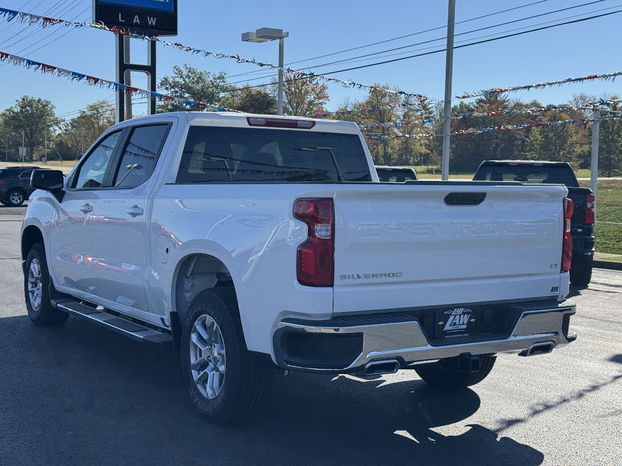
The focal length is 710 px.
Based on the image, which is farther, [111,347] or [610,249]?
[610,249]

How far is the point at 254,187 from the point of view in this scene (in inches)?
172

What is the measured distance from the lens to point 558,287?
474 cm

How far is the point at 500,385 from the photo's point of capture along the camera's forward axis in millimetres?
5711

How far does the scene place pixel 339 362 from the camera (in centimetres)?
389

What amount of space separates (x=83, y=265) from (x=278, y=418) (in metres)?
2.66

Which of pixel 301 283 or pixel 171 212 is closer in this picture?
pixel 301 283

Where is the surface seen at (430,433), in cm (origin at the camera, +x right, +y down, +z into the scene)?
(78, 130, 460)

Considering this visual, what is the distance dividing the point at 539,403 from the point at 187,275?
2774 millimetres

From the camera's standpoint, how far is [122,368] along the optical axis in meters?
6.07

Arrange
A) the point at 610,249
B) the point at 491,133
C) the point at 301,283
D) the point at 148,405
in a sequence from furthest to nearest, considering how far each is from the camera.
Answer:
the point at 491,133 → the point at 610,249 → the point at 148,405 → the point at 301,283

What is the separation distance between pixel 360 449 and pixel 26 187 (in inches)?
1237

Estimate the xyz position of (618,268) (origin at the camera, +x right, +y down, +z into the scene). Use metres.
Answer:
(6.11, 0.70, 14.02)

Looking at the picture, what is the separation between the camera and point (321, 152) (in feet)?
20.3

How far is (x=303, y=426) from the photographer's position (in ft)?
15.4

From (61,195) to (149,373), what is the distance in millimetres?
2151

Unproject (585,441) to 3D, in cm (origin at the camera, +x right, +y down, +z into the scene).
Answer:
(174, 132, 447)

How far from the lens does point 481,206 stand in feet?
14.3

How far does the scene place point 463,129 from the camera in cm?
5238

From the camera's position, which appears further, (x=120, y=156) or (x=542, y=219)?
(x=120, y=156)

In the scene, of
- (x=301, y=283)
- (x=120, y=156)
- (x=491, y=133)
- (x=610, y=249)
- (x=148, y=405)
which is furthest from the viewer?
(x=491, y=133)

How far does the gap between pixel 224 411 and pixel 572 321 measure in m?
5.28

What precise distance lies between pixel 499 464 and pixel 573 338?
1109mm
